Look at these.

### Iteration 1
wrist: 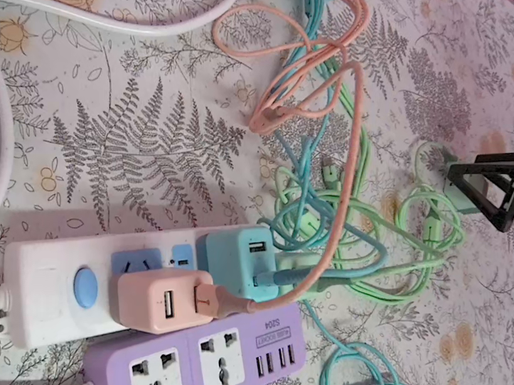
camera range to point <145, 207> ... 0.313 m.
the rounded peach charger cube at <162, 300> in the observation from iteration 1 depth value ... 0.226 m.

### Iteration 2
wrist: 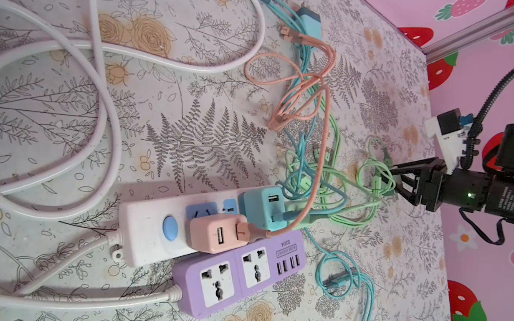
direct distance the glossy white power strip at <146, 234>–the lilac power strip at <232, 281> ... 0.098 m.
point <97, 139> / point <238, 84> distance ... 0.182 m.

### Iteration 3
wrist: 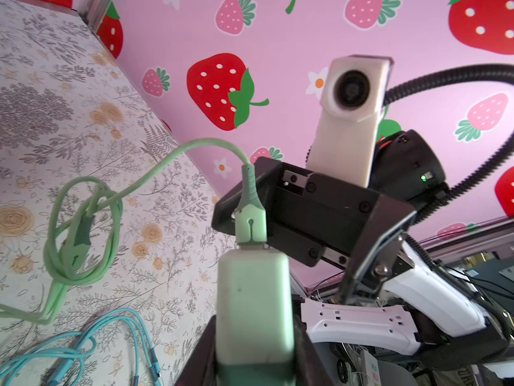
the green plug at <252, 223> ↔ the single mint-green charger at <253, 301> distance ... 0.027 m.
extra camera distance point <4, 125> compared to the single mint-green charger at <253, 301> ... 0.235 m.
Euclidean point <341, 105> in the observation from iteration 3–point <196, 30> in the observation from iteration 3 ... 0.536 m.
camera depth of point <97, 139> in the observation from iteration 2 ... 0.244 m.
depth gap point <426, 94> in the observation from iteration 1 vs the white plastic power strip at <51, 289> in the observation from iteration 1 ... 0.370 m.
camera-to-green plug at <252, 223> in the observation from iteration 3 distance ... 0.086 m.
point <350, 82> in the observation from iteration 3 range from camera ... 0.141 m.
